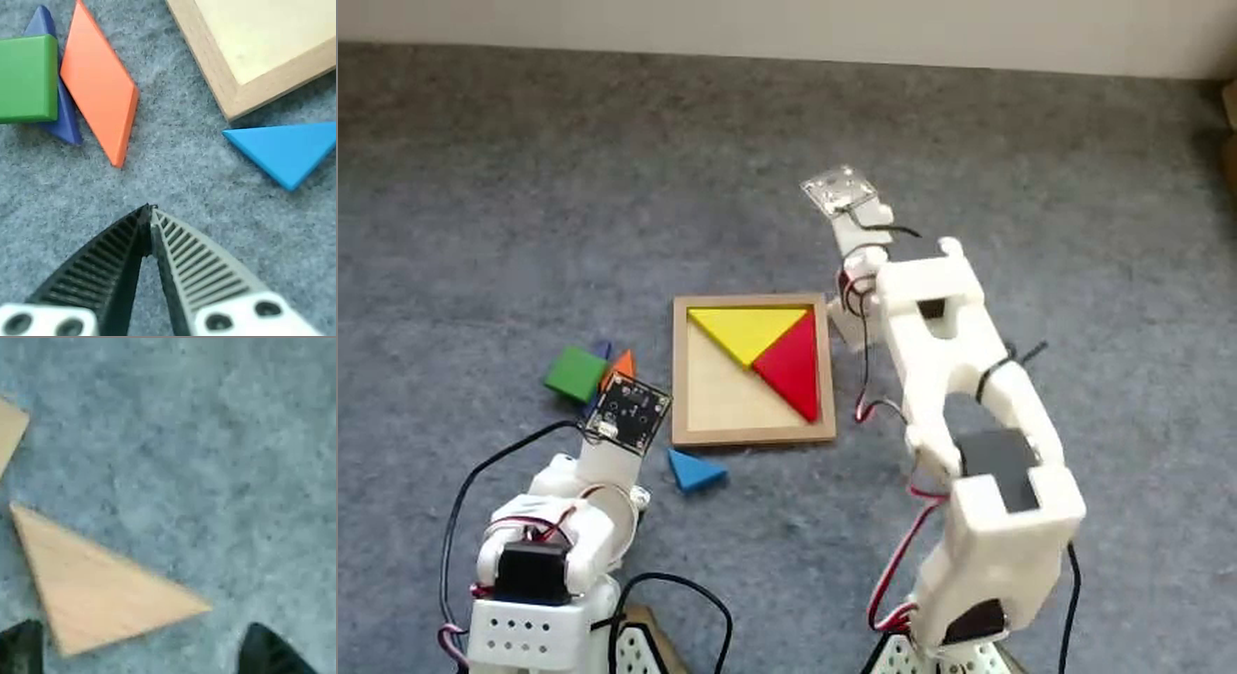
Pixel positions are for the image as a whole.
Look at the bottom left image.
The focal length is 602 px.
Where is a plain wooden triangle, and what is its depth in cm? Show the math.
Location: (94, 586)
Edges: (62, 654), (112, 552)
Size in the image = √((112 - 62)² + (654 - 552)²) = 114 px
Actual size ≈ 2.4 cm
Depth = focal length · actual size / size in the image = 602 · 2.4 / 114 = 12.7 cm
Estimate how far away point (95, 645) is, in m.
0.13
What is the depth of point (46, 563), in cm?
12.4
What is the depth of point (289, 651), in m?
0.11
